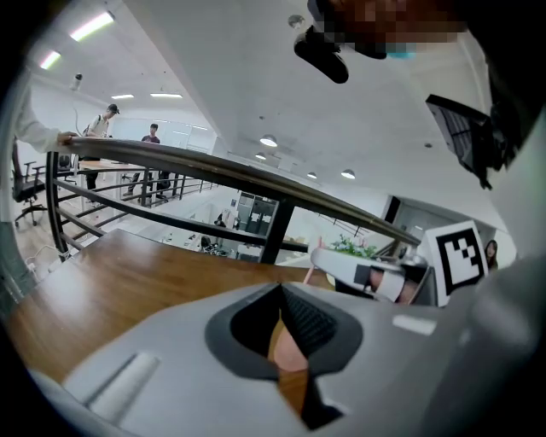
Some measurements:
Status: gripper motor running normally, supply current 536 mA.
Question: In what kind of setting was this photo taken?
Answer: It was taken indoors, in a bright room with a white ceiling and ceiling lights that resembles an office or a workshop.

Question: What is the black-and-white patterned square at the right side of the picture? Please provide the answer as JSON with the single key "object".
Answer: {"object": "fiducial marker"}

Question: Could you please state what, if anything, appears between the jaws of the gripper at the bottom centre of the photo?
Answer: A rounded, pinkish-tan object is visible between the dark jaws, although it is unclear what it is or whether it is being held.

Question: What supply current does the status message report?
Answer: The status message reports a supply current of 536 mA.

Question: Compare the depth of the dark metal railing at pixel (256, 180) and the point at (282, 129); which is closer to the camera? Answer in a sentence.
Answer: The dark metal railing at pixel (256, 180) is closer to the camera.

